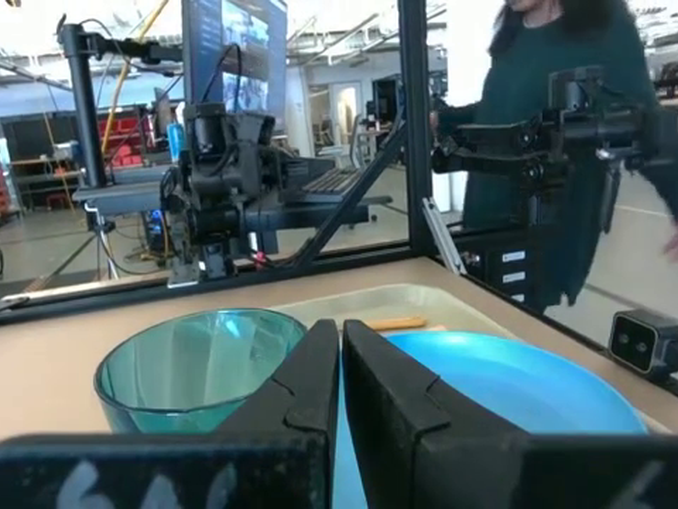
> Point to the cup, then give the depth in centimeters.
(x=202, y=371), 23 cm
> how about the surface at (x=54, y=383), is it farther than 30 cm from the camera
(yes/no)
Yes.
